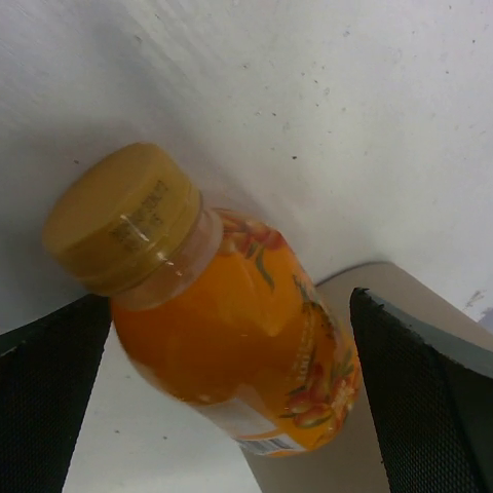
Please state where the bottle is relative to the camera as three numbers (x, y, z) in cm, using axes x right, y down, z forward.
=> [-0.6, 2.0, 10.5]
